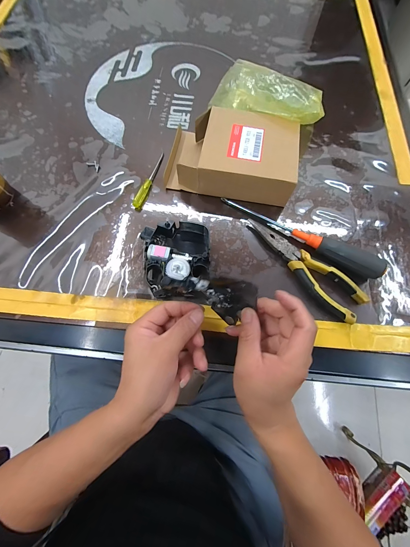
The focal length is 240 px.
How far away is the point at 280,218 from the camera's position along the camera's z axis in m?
0.378

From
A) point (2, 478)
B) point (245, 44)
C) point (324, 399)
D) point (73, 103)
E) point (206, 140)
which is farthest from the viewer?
point (324, 399)

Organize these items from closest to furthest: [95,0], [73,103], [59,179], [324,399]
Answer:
[59,179], [73,103], [95,0], [324,399]

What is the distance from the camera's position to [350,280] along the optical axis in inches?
12.67

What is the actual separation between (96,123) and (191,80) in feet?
0.736

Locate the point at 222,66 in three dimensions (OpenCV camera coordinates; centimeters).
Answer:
(3.8, -45.5, 51.8)

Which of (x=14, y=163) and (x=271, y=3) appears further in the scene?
(x=271, y=3)

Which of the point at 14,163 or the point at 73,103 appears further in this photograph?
the point at 73,103

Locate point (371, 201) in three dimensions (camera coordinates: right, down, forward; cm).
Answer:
(27.8, -12.0, 39.3)

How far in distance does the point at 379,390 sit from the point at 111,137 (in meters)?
1.350

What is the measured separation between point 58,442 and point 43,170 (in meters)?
0.410

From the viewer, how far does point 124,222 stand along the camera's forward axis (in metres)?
0.369

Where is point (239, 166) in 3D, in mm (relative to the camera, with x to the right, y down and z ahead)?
(50, -156, 341)

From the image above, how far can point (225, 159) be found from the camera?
0.345m

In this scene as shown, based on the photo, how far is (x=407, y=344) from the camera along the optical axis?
1.031 ft

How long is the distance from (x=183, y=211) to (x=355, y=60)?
55.9 centimetres

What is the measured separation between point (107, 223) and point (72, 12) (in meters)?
0.659

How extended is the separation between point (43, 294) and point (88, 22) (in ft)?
2.313

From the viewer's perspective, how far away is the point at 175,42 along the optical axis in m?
0.555

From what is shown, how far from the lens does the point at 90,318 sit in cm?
31.4

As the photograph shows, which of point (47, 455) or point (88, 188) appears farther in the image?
point (88, 188)

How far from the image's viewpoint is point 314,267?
0.336m

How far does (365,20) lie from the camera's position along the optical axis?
592 millimetres
